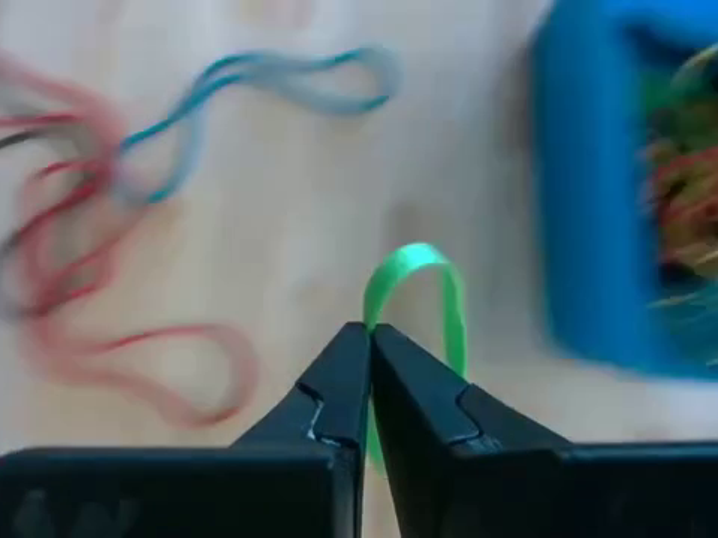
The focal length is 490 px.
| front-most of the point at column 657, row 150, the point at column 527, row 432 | The point at column 527, row 432. |
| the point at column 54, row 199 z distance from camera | 0.19 meters. |
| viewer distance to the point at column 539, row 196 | 0.23 meters. |
